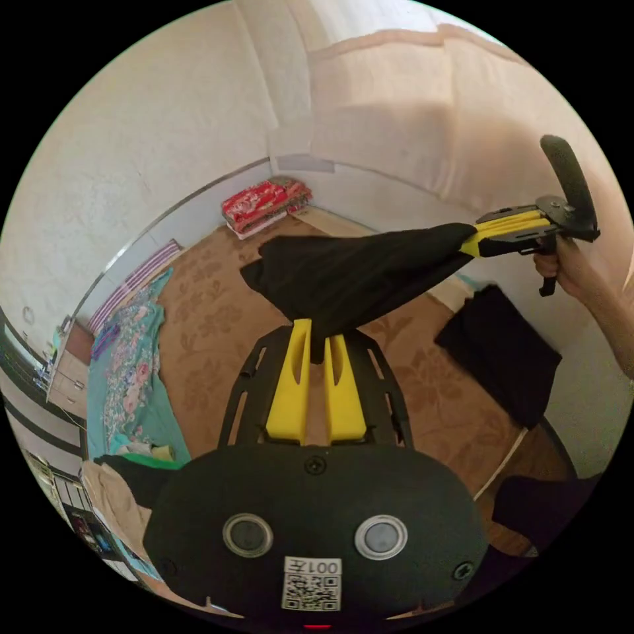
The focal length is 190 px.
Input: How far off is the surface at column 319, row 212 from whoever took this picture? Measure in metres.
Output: It's about 1.246 metres away.
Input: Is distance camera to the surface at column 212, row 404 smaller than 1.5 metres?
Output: Yep.
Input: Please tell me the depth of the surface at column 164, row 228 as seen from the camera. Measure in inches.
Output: Its depth is about 50.1 inches.
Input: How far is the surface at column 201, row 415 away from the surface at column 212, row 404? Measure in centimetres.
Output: approx 7.1 centimetres
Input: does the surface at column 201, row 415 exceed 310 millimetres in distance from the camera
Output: Yep.
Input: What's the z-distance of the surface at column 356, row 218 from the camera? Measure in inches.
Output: Around 42.0 inches.
